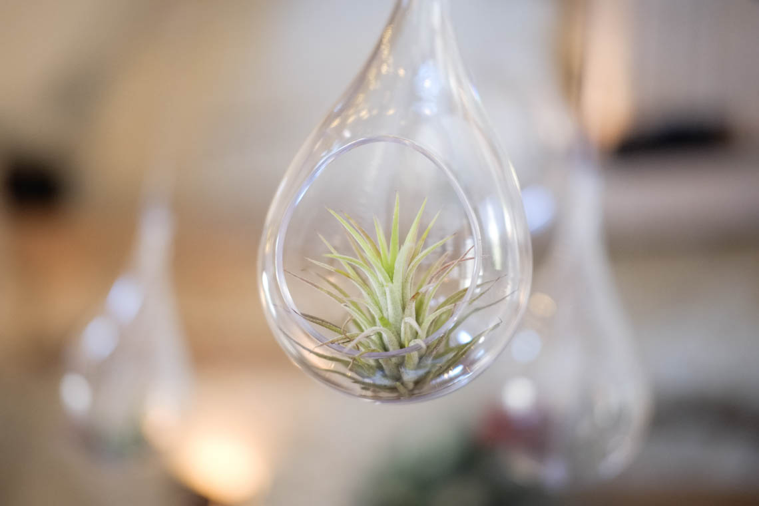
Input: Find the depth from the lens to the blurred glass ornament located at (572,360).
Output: about 46.2 cm
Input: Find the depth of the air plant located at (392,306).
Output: about 30.1 cm
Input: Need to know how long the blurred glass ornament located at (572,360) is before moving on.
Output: about 14.6 cm
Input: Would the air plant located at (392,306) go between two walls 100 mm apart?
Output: yep
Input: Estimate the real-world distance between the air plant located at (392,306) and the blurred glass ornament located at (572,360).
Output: about 18.4 cm
